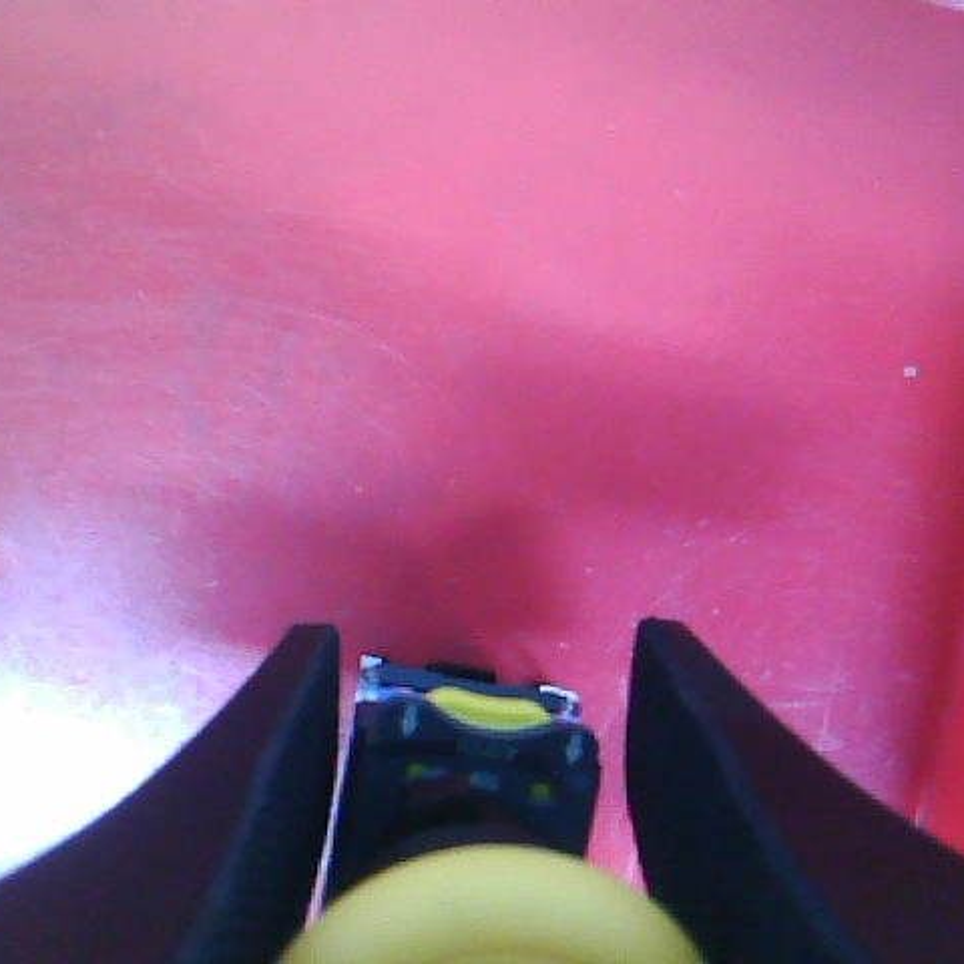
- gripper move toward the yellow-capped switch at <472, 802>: left: 0.1 cm; down: 0.1 cm; back: 1.6 cm
